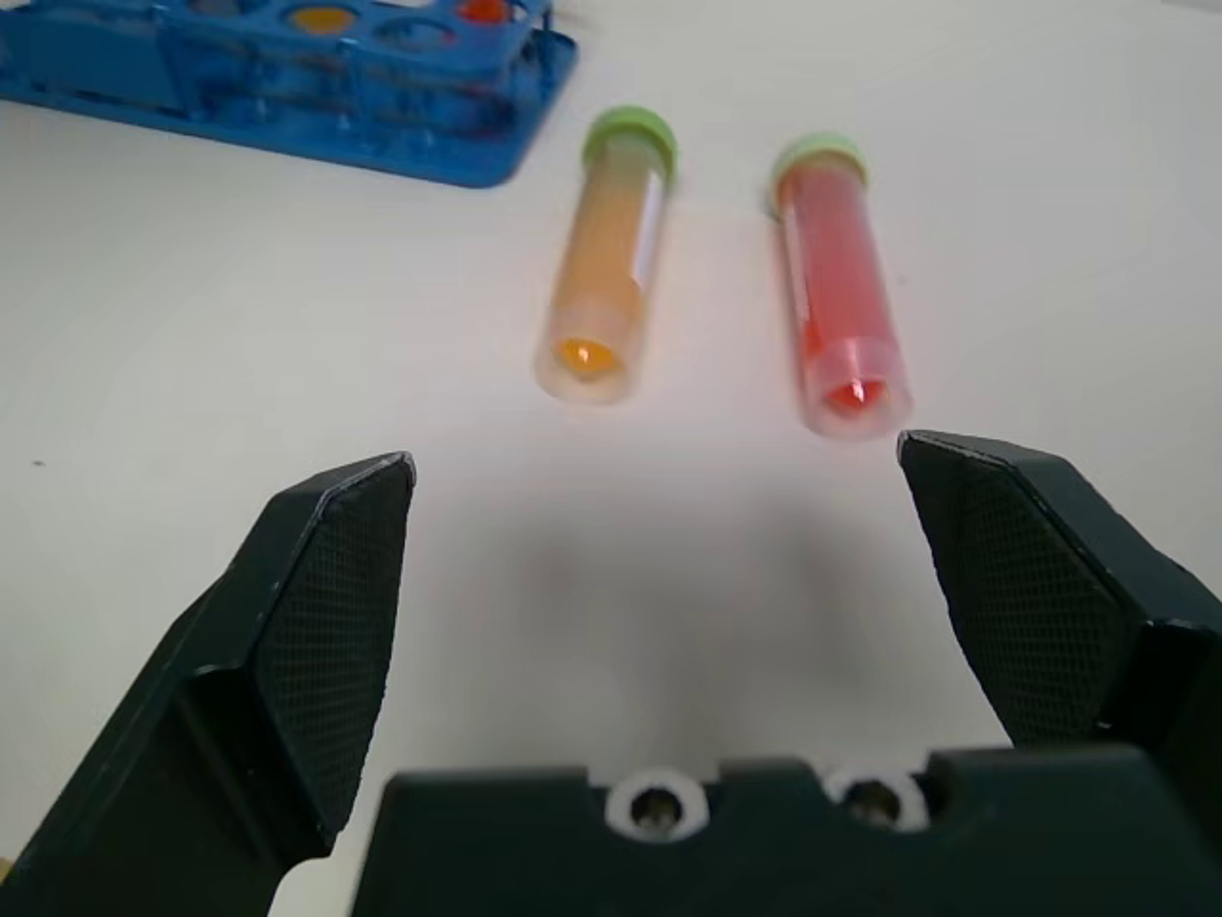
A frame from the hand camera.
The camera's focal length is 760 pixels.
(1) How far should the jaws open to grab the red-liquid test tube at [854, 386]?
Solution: About 2.6cm, judging by the image.
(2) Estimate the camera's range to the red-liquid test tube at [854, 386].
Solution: About 20.8cm.
